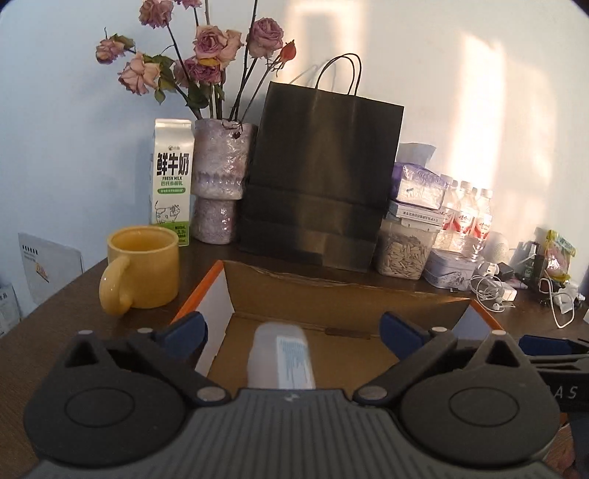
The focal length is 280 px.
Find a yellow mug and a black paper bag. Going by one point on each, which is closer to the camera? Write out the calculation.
Yellow mug: pixel (141, 269), depth ≈ 27.7 cm
Black paper bag: pixel (321, 172), depth ≈ 48.7 cm
Comparison: 27.7 < 48.7
Closer: yellow mug
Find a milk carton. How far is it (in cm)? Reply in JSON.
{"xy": [171, 183], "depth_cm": 44.3}
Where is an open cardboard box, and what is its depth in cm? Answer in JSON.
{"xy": [342, 295], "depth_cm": 30.7}
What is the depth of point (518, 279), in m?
0.608
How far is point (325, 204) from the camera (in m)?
0.501
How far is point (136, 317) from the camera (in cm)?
28.0
